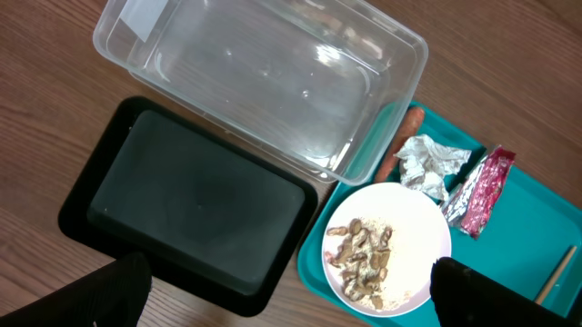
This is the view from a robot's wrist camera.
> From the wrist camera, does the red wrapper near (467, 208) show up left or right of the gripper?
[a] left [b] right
[b]
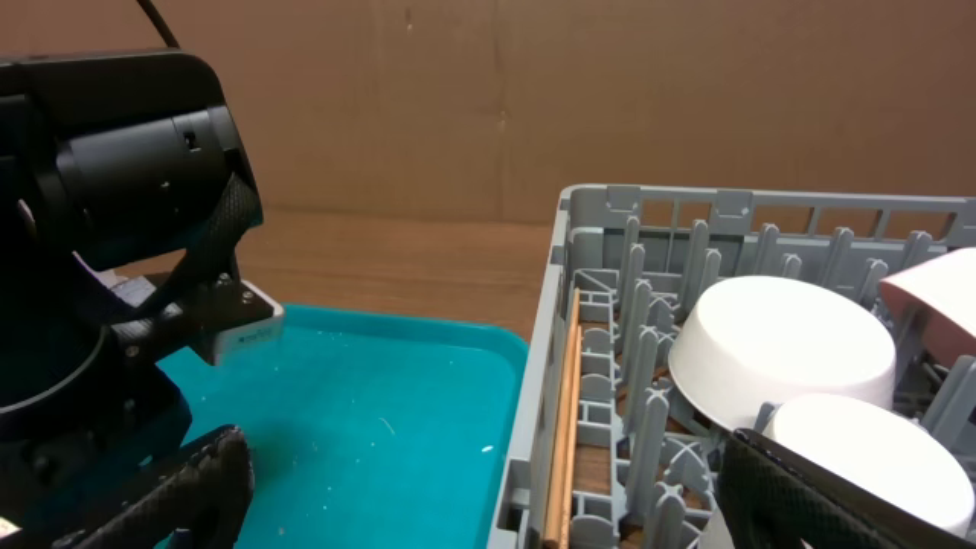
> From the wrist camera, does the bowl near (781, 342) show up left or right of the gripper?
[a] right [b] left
[a]
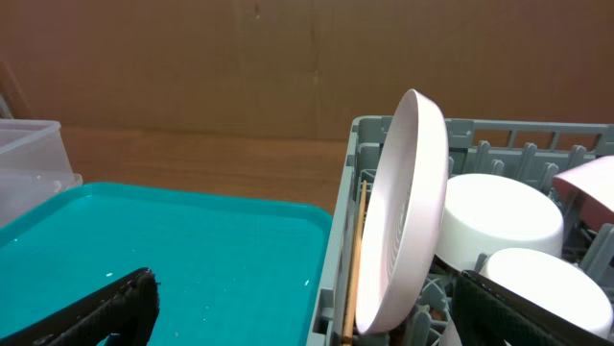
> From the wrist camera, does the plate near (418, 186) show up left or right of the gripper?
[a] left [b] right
[b]
